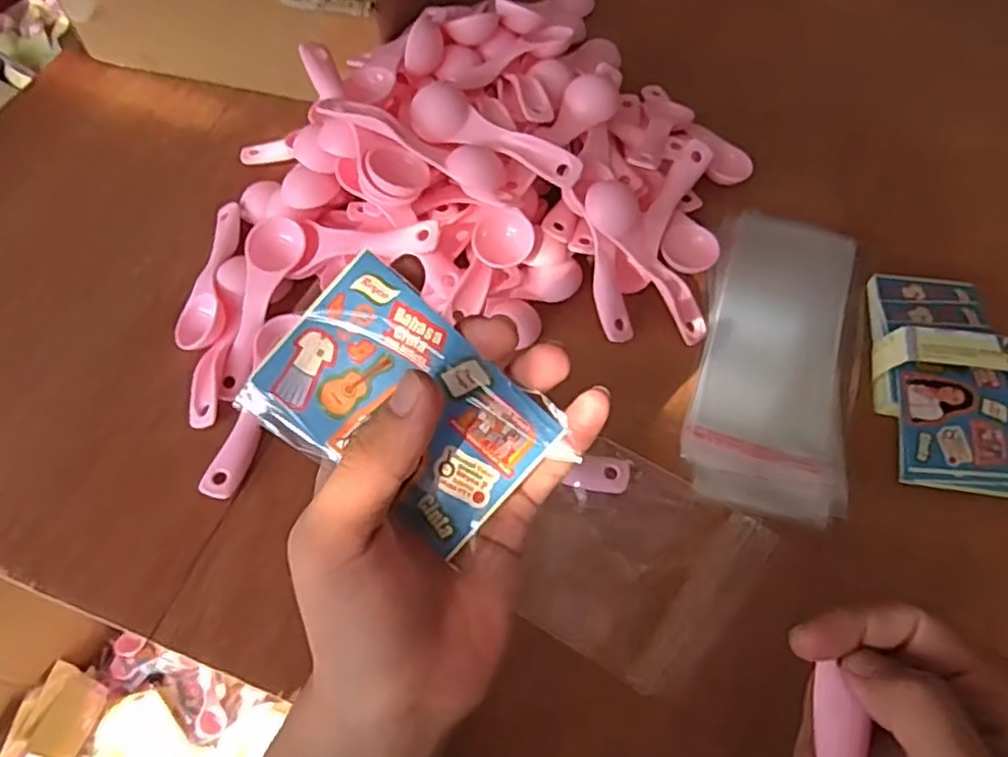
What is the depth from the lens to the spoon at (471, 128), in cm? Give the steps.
Edge pixels: (411, 104), (581, 164)
True size parallel to the image plane: about 10.4 cm
Apparent size = sqrt((581 - 411)^2 + (164 - 104)^2) = 180 px
Focal length: about 700 px
Depth = focal length * true size / apparent size = 700 * 10.4 / 180 = 40.4 cm
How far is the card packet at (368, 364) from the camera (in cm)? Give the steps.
Edge pixels: (301, 314), (514, 492)
True size parallel to the image plane: about 9.1 cm
Apparent size = sqrt((514 - 301)^2 + (492 - 314)^2) = 278 px
Depth = focal length * true size / apparent size = 700 * 9.1 / 278 = 22.9 cm
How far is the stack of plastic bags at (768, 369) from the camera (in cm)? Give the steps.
Edge pixels: (814, 226), (756, 510)
True size parallel to the image plane: about 17.2 cm
Apparent size = sqrt((814 - 756)^2 + (510 - 226)^2) = 290 px
Depth = focal length * true size / apparent size = 700 * 17.2 / 290 = 41.5 cm
